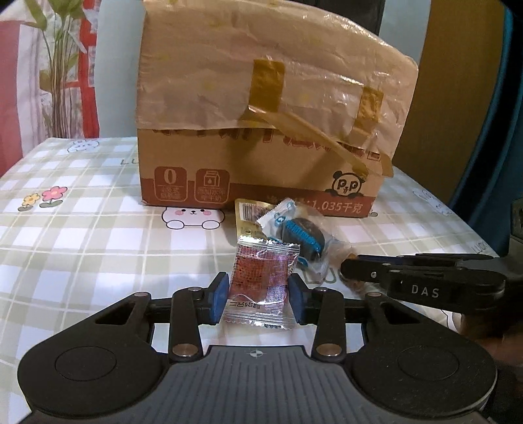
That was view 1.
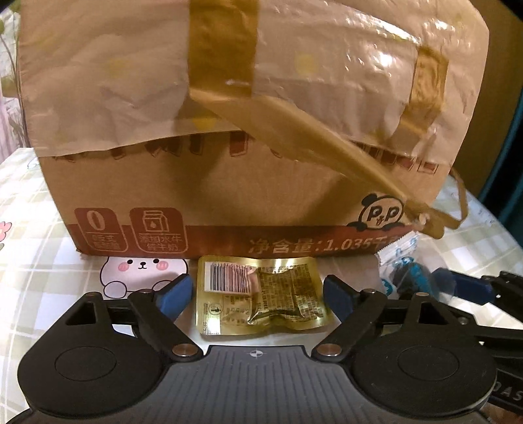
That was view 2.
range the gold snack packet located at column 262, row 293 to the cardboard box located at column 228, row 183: 7 cm
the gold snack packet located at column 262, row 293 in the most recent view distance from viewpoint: 15 cm
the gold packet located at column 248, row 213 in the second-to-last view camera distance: 25 cm
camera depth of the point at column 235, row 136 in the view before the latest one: 22 cm
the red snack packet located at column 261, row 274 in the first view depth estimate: 15 cm
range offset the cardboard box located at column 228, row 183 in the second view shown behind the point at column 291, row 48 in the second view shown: 5 cm
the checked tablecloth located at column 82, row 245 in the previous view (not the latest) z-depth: 20 cm
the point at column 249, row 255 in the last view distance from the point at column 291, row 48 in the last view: 13 cm
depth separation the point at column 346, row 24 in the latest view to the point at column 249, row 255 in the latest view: 10 cm
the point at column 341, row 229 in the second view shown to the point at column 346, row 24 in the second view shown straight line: 13 cm
